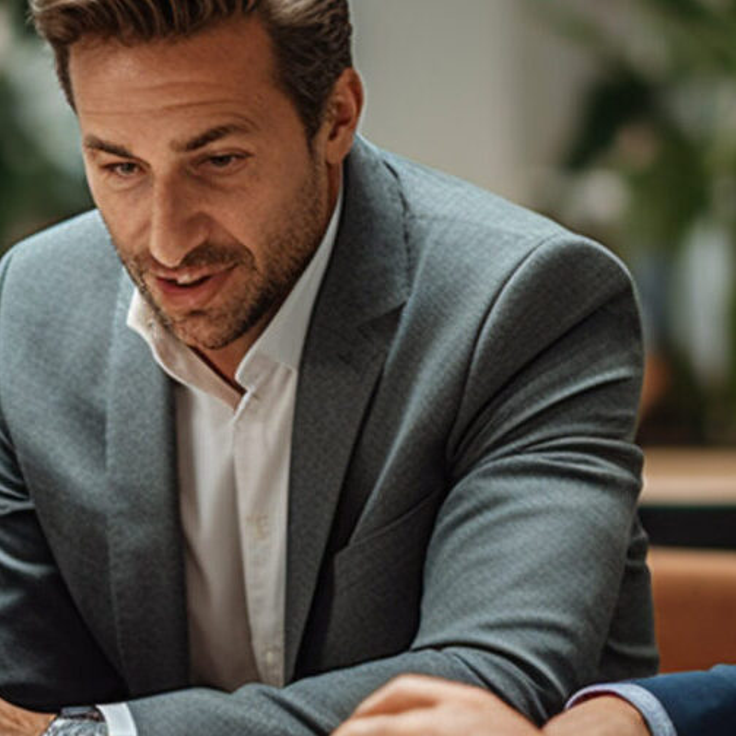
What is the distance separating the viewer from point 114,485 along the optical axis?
2.13 meters

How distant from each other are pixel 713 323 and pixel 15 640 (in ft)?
27.1

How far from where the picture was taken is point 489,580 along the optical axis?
1914 mm

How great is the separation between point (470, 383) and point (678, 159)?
21.3 feet

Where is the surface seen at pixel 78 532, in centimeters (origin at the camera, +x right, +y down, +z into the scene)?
(-25, 14, 214)

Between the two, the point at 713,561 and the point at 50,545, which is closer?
the point at 50,545

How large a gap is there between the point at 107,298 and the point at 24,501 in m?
0.20

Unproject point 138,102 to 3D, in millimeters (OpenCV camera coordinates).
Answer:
(-187, -216, 2015)

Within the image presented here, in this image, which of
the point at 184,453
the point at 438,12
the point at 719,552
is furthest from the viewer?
the point at 438,12

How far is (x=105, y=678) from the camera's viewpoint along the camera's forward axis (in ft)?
7.23

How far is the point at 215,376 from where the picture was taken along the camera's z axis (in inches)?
85.2

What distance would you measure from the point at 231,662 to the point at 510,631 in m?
0.36

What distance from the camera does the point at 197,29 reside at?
2.02m

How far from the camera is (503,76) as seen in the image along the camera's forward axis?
22.1 feet

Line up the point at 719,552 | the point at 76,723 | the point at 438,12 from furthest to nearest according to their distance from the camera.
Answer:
1. the point at 438,12
2. the point at 719,552
3. the point at 76,723

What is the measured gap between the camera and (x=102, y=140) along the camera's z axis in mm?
2027

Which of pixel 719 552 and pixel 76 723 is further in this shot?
pixel 719 552

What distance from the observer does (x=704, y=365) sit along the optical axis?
34.3ft

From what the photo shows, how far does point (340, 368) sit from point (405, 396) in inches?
2.4

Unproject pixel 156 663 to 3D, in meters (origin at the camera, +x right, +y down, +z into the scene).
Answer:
(-0.18, 0.25, 2.13)

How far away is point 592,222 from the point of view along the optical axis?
870 cm

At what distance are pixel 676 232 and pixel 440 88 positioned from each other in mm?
1934

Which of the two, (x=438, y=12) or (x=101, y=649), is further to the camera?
(x=438, y=12)
